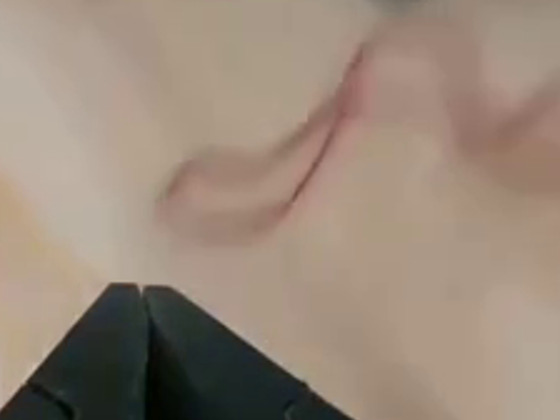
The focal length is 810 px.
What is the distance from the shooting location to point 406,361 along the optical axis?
0.826 ft

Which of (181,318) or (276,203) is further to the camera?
(276,203)

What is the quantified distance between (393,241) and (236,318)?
0.05 meters

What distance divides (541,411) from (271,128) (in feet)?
0.36

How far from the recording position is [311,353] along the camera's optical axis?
25.1 cm

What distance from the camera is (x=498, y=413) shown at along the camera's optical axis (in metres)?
0.25

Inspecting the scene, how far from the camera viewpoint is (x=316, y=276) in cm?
25.5

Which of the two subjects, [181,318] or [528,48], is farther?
[528,48]

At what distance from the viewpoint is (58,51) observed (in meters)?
0.26

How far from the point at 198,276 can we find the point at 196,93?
0.192ft

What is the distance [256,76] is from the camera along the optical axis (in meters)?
0.26

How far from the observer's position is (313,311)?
25.3cm

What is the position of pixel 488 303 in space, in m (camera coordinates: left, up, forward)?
(-0.057, -0.027, 0.255)

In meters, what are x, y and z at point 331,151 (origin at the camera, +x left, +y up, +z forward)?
(-0.014, 0.018, 0.260)

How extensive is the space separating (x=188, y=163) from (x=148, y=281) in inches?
1.55

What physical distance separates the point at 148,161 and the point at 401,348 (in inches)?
3.70

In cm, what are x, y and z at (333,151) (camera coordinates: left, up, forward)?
(-1.5, 1.8, 26.0)

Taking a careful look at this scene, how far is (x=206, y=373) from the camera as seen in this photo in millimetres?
79

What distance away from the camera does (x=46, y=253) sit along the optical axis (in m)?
0.25

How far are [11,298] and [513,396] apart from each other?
0.494 feet

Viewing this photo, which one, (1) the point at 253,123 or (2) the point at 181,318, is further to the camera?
(1) the point at 253,123
